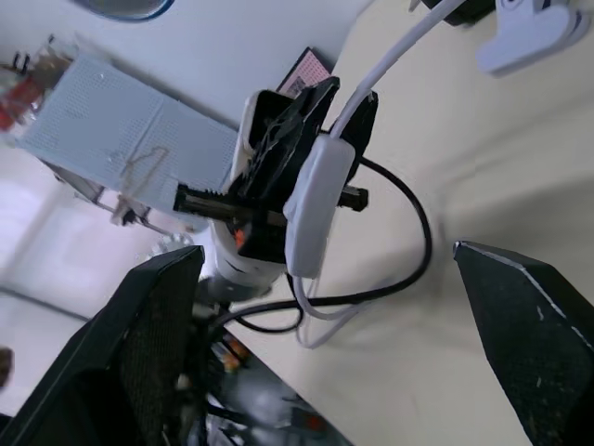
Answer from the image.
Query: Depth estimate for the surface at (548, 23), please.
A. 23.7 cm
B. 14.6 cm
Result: A. 23.7 cm
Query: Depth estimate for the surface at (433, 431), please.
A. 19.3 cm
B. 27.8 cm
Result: A. 19.3 cm
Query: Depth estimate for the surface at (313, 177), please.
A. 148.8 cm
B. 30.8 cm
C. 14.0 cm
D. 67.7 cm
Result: C. 14.0 cm
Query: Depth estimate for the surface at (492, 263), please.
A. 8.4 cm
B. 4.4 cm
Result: A. 8.4 cm
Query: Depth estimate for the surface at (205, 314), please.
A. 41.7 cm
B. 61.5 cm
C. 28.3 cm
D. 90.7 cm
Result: C. 28.3 cm
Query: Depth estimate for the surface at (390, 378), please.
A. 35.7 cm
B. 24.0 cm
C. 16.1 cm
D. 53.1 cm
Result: B. 24.0 cm
